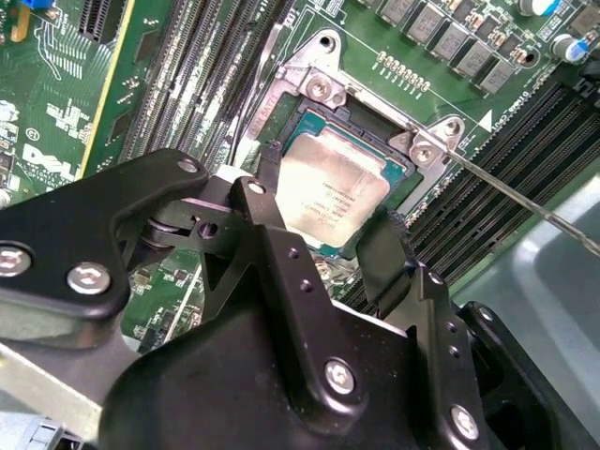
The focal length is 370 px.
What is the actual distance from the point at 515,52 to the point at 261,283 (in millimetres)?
116

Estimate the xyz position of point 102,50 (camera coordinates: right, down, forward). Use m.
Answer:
(-0.068, -0.060, 0.128)

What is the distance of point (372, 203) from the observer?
0.150m

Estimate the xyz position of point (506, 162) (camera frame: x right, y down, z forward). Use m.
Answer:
(0.082, -0.024, 0.146)

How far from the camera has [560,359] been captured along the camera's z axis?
132 millimetres

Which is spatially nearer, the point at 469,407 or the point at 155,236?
the point at 469,407

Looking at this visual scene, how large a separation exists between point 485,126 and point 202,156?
10.9 centimetres

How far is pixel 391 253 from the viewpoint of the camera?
0.426ft

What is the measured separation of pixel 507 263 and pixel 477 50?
9.8 centimetres

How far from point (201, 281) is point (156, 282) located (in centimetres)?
2.4

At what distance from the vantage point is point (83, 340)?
0.194 ft

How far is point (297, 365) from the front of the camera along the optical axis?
6.2 centimetres

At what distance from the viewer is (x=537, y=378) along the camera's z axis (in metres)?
0.094

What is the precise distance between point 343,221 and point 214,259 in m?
0.063

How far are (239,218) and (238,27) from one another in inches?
2.60

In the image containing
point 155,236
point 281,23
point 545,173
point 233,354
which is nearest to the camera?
point 233,354

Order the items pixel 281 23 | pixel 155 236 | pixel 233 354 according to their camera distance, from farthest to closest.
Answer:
1. pixel 281 23
2. pixel 155 236
3. pixel 233 354

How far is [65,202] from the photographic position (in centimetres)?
7.3

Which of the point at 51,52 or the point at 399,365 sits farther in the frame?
the point at 51,52

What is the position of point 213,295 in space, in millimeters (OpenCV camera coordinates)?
(-23, 20, 102)

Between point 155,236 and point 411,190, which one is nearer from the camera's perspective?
point 155,236

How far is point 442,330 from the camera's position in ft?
0.293

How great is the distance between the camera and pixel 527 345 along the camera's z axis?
14.4cm
